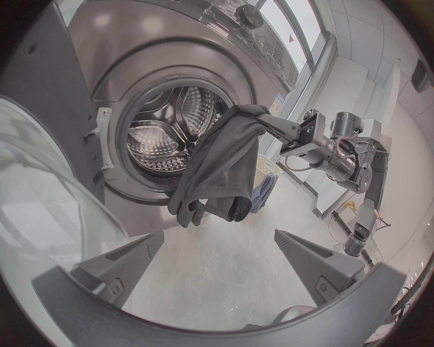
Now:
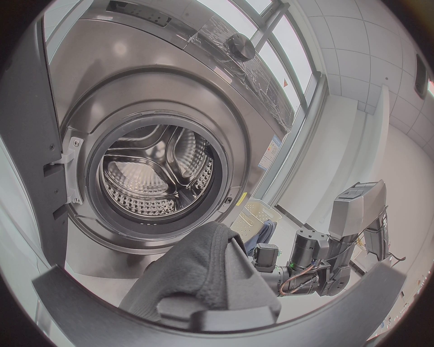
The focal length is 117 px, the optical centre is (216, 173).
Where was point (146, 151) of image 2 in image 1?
[155, 114]
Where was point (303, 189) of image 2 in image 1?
hidden
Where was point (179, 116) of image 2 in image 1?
[196, 77]
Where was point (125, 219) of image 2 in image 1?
[150, 176]
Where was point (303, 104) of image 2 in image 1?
[310, 61]
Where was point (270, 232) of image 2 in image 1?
[272, 184]
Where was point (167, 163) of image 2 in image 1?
[176, 123]
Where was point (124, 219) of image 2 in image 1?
[150, 176]
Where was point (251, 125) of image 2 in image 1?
[257, 83]
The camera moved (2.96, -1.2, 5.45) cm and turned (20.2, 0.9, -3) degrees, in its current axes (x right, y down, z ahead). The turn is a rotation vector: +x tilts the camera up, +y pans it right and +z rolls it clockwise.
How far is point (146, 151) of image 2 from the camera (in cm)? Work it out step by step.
Same point in image 1: (155, 114)
Lens distortion: too large to triangulate
Estimated depth ≈ 42.8 cm
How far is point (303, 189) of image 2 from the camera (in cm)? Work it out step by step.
Same point in image 1: hidden, so can't triangulate
Estimated depth ≈ 184.9 cm
